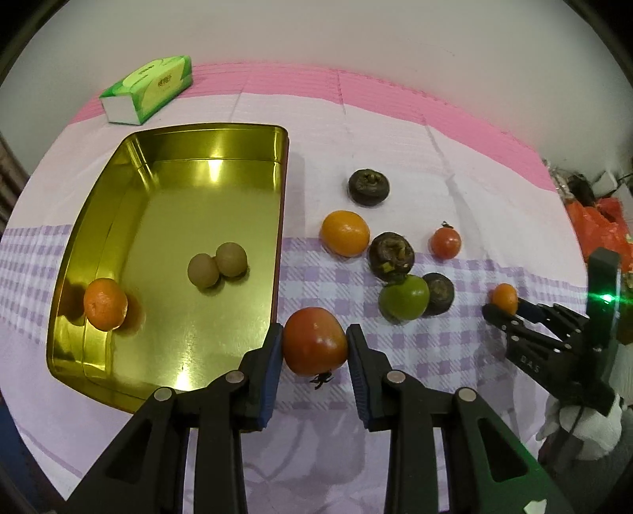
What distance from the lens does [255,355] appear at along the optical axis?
9.3 centimetres

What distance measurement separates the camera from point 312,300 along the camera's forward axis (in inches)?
7.43

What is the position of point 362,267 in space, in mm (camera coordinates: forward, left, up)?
(208, -42, 1)

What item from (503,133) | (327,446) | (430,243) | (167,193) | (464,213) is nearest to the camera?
(327,446)

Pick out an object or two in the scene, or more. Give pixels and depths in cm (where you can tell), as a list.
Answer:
- orange fruit [345, 233]: 18.6 cm
- small red tomato [446, 243]: 21.0 cm
- green tomato [404, 297]: 17.1 cm
- gold toffee tin [119, 178]: 17.5 cm
- green tissue pack [147, 89]

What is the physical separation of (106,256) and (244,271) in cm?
14.3

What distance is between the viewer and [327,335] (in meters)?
0.107

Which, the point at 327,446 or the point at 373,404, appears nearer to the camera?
the point at 373,404

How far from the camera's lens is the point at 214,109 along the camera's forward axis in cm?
26.6

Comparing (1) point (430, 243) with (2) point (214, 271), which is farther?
(1) point (430, 243)

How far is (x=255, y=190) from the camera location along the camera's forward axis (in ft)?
0.719

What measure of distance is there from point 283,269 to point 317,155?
0.472 ft

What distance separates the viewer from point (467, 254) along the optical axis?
0.779 ft

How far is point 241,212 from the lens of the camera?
0.208 m

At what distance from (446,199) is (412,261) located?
0.132 metres

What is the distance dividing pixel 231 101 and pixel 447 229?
331 mm

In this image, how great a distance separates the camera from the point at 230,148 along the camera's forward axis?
214mm

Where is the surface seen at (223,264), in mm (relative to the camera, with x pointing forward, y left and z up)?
(168, 66, 3)
